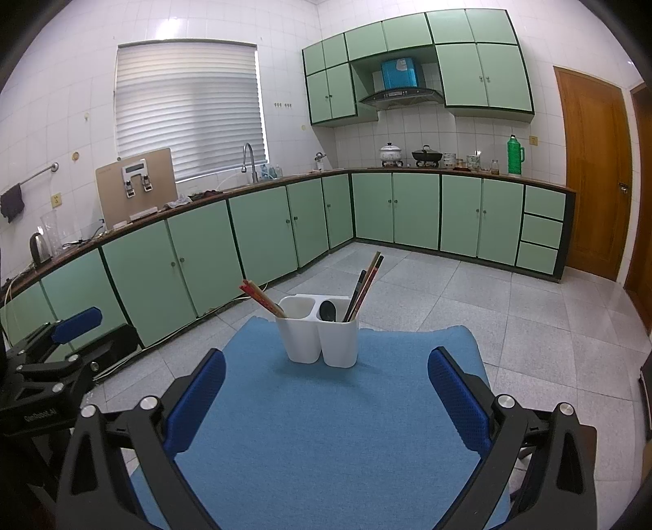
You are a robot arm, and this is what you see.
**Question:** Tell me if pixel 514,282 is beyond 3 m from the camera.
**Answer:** No.

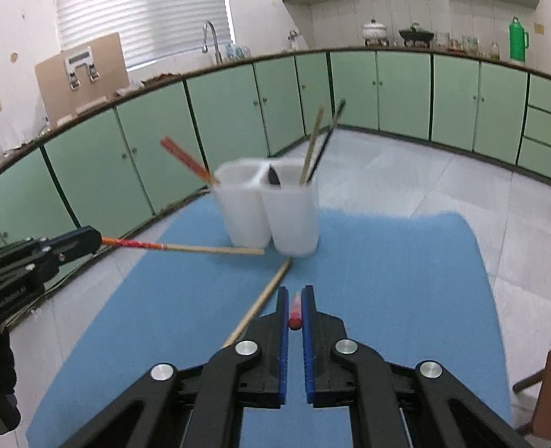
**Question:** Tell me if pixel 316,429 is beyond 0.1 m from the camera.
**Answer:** Yes.

